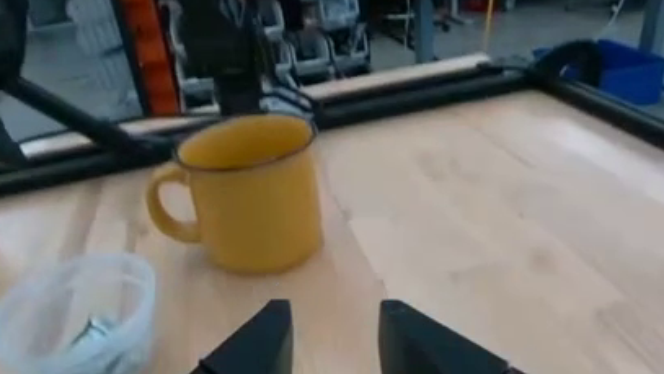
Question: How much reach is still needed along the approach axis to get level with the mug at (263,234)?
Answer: 0.266 m.

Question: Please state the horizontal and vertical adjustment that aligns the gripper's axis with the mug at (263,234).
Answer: 0.025 m left, 0.081 m down.

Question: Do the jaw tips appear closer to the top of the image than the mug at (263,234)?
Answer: No.

